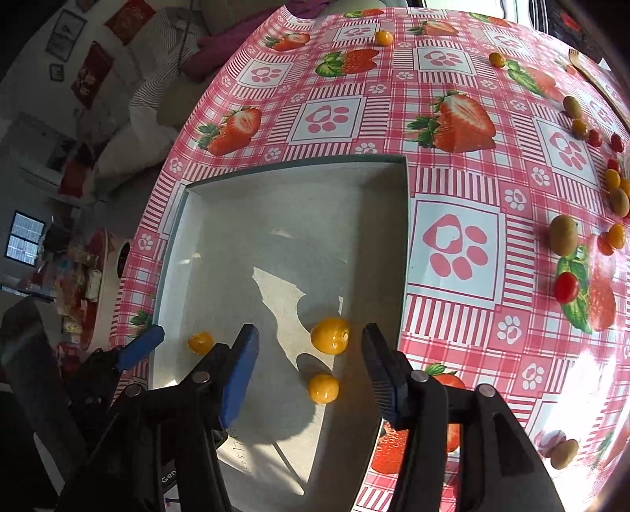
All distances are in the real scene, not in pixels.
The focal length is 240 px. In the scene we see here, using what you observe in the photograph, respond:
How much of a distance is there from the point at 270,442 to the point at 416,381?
14.3 cm

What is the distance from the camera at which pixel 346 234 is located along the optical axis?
170 millimetres

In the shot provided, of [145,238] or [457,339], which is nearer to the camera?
[457,339]

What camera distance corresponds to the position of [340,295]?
161 mm

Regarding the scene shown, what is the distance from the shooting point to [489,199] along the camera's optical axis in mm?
134

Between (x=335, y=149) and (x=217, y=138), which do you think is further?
(x=217, y=138)

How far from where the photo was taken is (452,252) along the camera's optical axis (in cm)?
14.0

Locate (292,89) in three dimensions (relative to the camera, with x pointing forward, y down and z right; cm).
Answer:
(25.0, -23.2, -2.1)

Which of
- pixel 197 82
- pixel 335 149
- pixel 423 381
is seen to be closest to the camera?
pixel 423 381

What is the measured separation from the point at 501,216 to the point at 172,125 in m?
1.17

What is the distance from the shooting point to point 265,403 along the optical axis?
0.16 metres

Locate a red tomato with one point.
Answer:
(566, 288)

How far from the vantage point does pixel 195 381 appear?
72 mm

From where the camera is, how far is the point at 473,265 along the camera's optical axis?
13.2 centimetres

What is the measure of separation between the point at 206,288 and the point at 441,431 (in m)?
0.21

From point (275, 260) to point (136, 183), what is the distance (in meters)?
2.01

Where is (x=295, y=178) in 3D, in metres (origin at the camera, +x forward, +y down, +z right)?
(0.180, -0.071, -0.011)

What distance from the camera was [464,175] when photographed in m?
0.14
